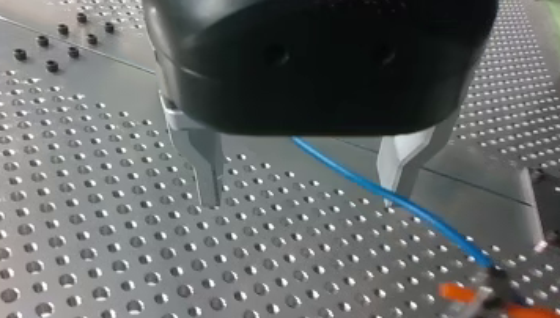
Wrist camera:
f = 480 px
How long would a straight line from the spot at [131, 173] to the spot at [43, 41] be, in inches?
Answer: Roughly 7.2 inches
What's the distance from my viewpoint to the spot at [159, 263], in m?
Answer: Roughly 0.279 meters
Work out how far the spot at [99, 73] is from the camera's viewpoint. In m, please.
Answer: Roughly 0.413 meters
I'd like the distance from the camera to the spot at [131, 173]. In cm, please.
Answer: Roughly 33.1 centimeters
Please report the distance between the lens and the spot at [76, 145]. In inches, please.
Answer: Roughly 13.5 inches
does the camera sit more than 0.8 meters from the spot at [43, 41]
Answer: No
